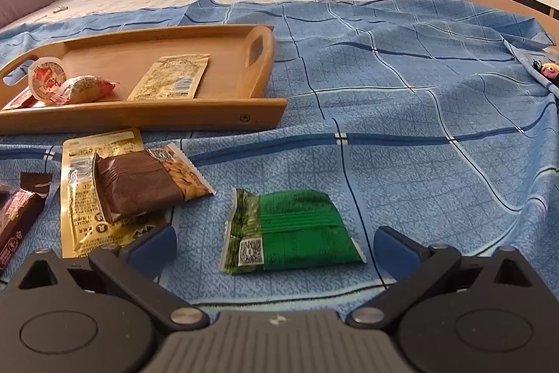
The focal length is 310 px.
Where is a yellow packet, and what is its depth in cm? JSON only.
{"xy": [84, 229], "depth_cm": 14.5}
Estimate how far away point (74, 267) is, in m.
0.07
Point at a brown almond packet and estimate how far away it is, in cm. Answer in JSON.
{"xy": [135, 184], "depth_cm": 15.8}
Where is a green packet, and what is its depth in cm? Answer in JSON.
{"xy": [285, 229], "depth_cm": 14.6}
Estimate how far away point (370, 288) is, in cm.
13.0
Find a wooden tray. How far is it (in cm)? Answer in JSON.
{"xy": [230, 101], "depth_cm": 22.6}
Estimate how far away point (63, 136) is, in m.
0.22
